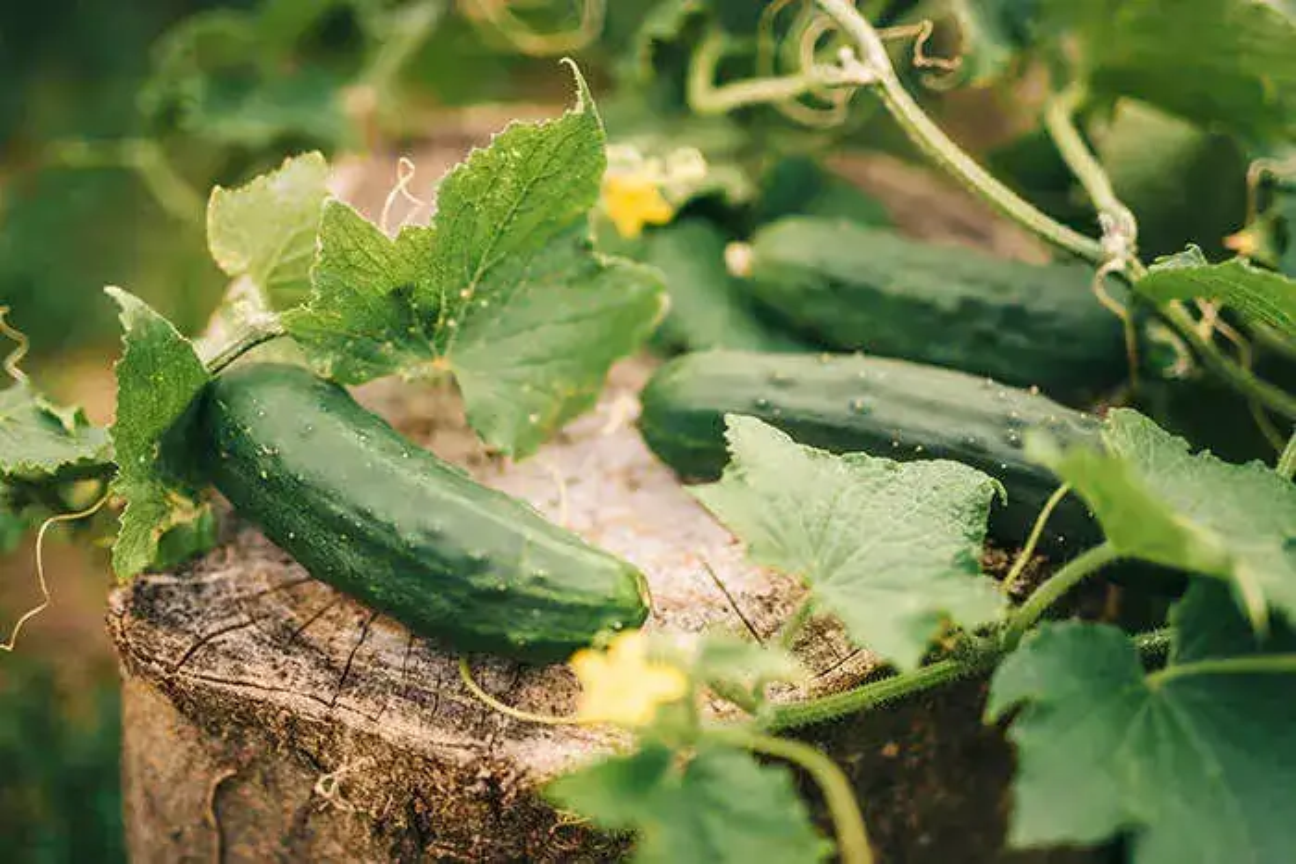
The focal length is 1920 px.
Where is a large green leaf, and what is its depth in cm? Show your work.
Location: (489, 285)
Endpoints: (308, 352), (652, 271)
Size in the image = √((652 - 308)² + (352 - 271)²) = 353 px
Real size ≈ 9.7 cm
Distance from the camera = focal length × real size / size in the image = 1920 × 9.7 / 353 = 52.8 cm
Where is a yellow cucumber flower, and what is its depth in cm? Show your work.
Location: (624, 683)
Endpoints: (580, 681), (687, 685)
Size in the image = √((687 - 580)² + (685 - 681)²) = 107 px
Real size ≈ 2.4 cm
Distance from the camera = focal length × real size / size in the image = 1920 × 2.4 / 107 = 43.1 cm
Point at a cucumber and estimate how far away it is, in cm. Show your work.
Location: (406, 522)
Endpoints: (202, 407), (635, 626)
Size in the image = √((635 - 202)² + (626 - 407)²) = 485 px
Real size ≈ 12.5 cm
Distance from the camera = focal length × real size / size in the image = 1920 × 12.5 / 485 = 49.5 cm
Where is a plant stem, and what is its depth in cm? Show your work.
Location: (917, 685)
Endpoints: (761, 718), (1169, 633)
Size in the image = √((1169 - 761)² + (718 - 633)²) = 417 px
Real size ≈ 10.4 cm
Distance from the camera = focal length × real size / size in the image = 1920 × 10.4 / 417 = 47.9 cm
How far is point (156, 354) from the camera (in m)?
0.49
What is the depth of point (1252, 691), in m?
0.44
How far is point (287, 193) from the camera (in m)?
0.54
